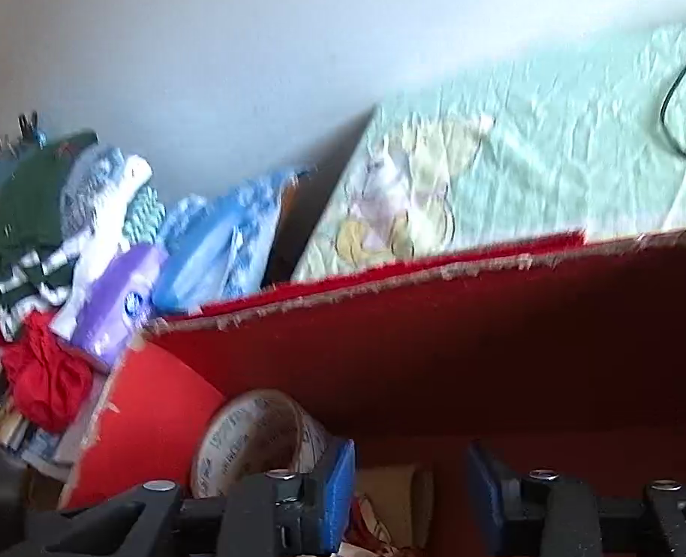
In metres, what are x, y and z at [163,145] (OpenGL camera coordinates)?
(-0.254, 0.187, -0.744)

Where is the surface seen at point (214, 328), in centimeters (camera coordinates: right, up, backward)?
(-5.9, -2.2, -24.9)

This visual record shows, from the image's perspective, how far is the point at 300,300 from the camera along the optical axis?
0.707ft

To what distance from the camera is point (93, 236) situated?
605 mm

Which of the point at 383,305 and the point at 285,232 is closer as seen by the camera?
the point at 383,305

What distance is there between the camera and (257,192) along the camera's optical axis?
2.053 feet

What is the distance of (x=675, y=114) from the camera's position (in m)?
0.340

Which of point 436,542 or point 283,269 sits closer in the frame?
point 436,542

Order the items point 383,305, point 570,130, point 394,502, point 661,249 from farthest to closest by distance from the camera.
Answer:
point 570,130, point 394,502, point 383,305, point 661,249

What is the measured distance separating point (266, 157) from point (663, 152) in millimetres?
499

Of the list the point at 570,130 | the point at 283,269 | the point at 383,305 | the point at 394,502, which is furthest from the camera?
the point at 283,269

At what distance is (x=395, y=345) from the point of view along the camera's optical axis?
22.1 centimetres

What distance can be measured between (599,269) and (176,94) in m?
0.633

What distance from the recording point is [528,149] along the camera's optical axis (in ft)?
1.319

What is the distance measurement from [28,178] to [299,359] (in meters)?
0.546

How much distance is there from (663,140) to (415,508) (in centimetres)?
29.0

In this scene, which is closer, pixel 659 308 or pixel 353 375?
pixel 659 308

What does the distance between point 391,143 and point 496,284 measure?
1.197 feet

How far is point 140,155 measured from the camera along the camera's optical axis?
0.771 meters

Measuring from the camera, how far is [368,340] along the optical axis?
0.223 metres

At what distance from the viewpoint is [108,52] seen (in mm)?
639

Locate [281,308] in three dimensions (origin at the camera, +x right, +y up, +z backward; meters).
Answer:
(-0.024, -0.012, -0.222)

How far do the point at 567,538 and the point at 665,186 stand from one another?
0.309 metres
